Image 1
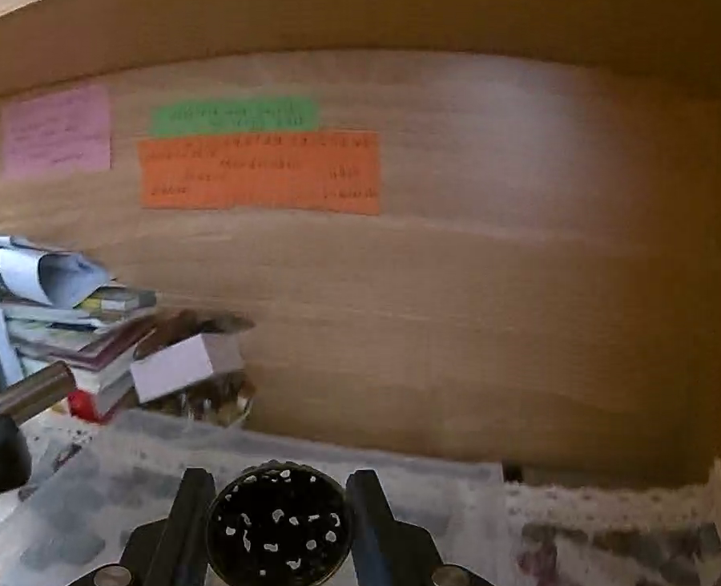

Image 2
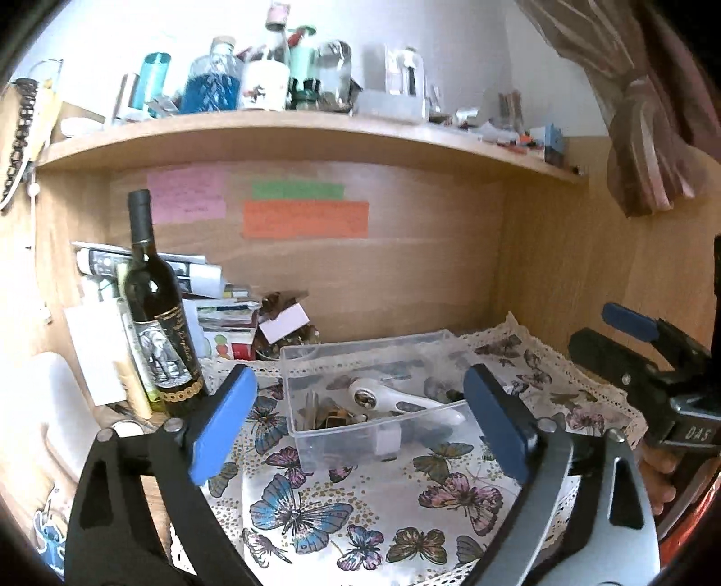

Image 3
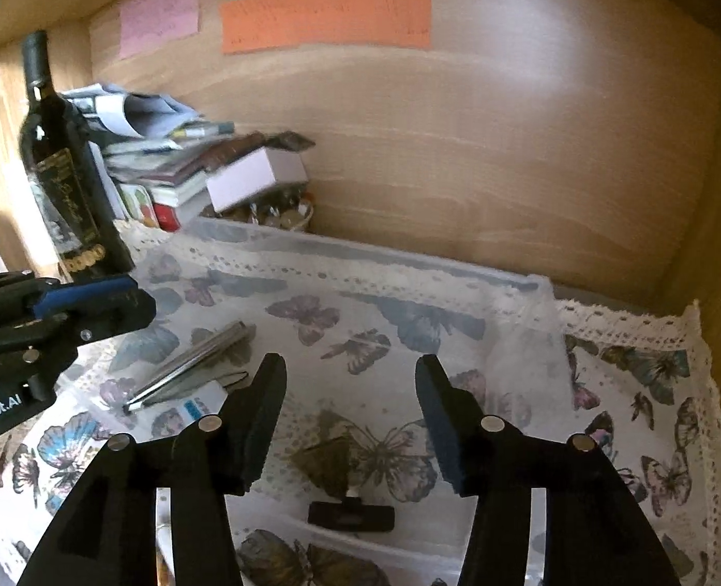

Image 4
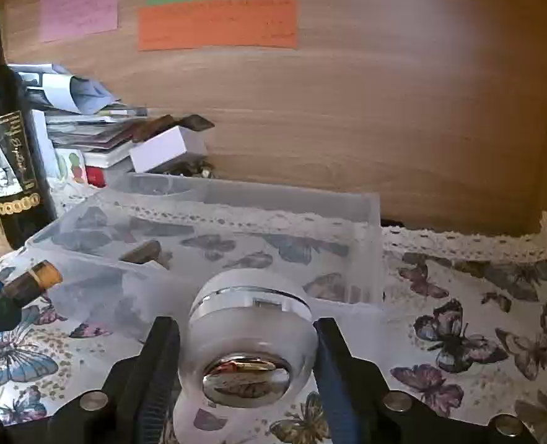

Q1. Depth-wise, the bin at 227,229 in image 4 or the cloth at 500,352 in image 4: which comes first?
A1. the cloth

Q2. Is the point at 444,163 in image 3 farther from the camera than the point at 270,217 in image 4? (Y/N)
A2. N

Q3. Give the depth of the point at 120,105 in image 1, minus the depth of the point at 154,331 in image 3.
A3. 15.8 centimeters

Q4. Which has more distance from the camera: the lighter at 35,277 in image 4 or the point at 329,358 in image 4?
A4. the lighter at 35,277 in image 4

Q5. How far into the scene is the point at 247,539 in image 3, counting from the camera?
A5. about 12.1 centimeters

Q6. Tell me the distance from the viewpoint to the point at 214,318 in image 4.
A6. about 10.7 centimeters

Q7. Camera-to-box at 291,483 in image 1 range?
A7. about 9.9 centimeters

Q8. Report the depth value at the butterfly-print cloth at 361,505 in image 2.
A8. about 20.8 centimeters

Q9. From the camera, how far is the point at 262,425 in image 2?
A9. about 29.3 centimeters

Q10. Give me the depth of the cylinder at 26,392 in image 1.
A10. about 16.0 centimeters

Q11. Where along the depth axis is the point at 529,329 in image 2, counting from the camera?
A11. about 48.2 centimeters

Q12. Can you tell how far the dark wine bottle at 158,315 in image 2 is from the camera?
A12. about 22.8 centimeters

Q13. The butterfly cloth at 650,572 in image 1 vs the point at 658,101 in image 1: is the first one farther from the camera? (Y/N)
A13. N

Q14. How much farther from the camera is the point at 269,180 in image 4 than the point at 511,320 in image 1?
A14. 10.3 centimeters

